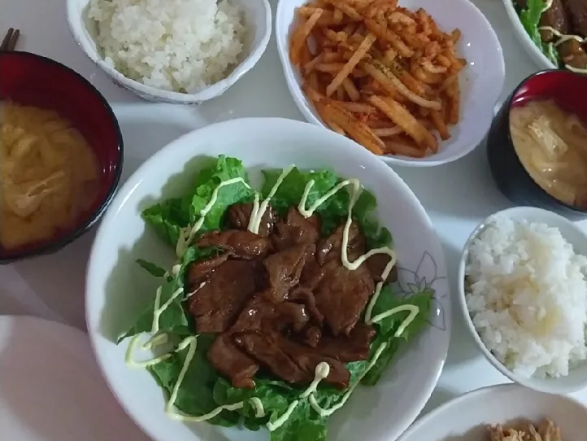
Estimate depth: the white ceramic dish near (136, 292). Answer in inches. 21.0 inches
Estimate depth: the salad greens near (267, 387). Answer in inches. 21.0 inches
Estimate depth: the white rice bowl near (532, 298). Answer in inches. 22.8 inches
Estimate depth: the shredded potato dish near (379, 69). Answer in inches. 25.1 inches
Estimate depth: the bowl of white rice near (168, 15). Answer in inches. 22.5 inches
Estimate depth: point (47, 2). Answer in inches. 23.7 inches
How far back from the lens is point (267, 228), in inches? 22.6 inches
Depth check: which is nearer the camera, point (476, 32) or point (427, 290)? point (427, 290)
